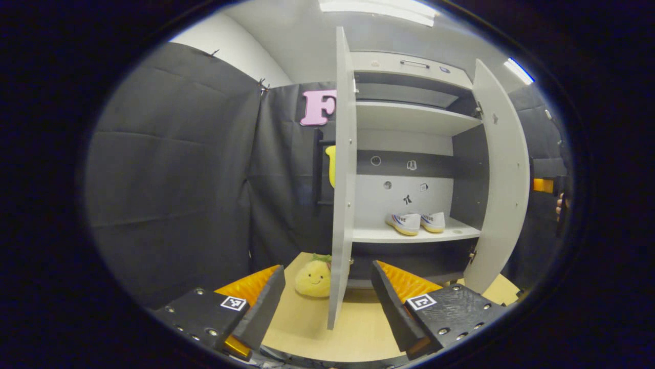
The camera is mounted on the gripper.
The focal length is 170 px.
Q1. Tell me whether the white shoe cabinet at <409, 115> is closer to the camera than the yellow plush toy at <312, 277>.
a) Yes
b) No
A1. a

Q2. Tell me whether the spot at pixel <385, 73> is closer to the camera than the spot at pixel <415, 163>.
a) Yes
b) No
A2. a

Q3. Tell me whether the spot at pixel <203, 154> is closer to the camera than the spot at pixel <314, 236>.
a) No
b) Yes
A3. b

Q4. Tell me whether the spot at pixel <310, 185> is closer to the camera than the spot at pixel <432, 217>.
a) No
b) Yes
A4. a

